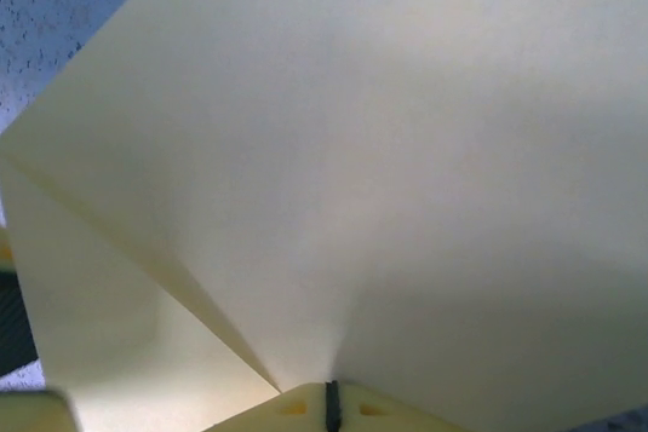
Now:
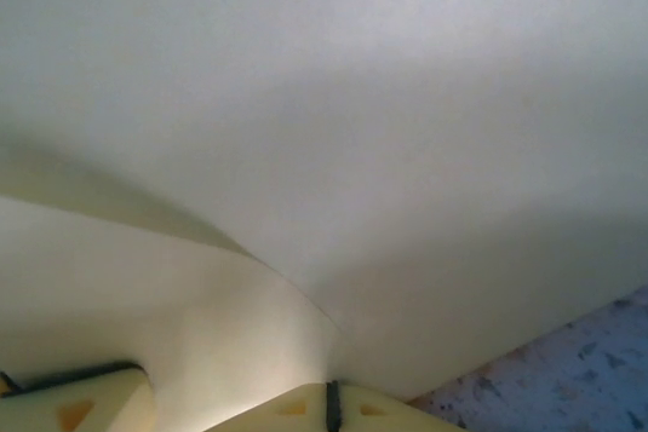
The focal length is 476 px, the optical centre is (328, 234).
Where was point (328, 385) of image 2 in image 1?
on the gripper
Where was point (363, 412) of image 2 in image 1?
on the gripper
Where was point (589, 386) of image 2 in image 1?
out of view
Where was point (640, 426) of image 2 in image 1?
out of view
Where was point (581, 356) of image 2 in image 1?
out of view
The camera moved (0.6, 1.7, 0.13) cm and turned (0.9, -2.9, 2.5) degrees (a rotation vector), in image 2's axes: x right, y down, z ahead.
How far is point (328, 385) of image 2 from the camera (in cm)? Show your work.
Same point in image 1: it moves with the camera, so can't triangulate
Depth by eye ≈ 8.8 cm
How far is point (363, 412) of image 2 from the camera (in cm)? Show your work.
Same point in image 1: it moves with the camera, so can't triangulate
Depth by eye ≈ 7.9 cm
